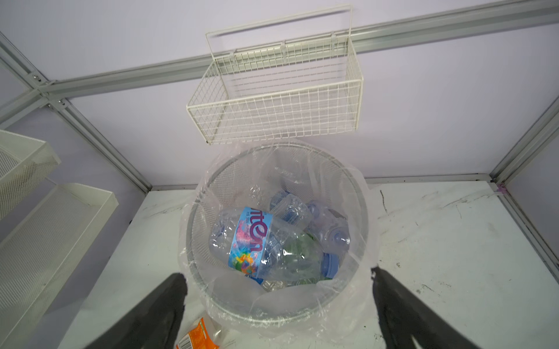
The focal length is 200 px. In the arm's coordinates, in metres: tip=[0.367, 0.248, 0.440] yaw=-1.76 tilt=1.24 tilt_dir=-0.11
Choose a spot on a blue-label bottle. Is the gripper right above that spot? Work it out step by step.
Blue-label bottle: pixel (250, 242)
Going straight down, the gripper lands at: (305, 326)
Error right in the image ≈ -0.073 m
Error up in the image ≈ 0.098 m
Image right, in the arm's axes = (cos(yaw), sin(yaw)) = (cos(-1.76), sin(-1.76)) = (-0.188, -0.982)
Image up, in the arm's axes = (-sin(yaw), cos(yaw)) = (0.982, -0.188)
Move = error right × image right + error up × image up = -0.073 × (-0.188, -0.982) + 0.098 × (0.982, -0.188) = (0.110, 0.053) m
Goal = tip + move = (0.367, 0.248) + (0.110, 0.053) = (0.477, 0.301) m
Length of the move = √(0.110² + 0.053²) = 0.122 m
Lined up (within 0.02 m)? 0.122 ≥ 0.02, so no
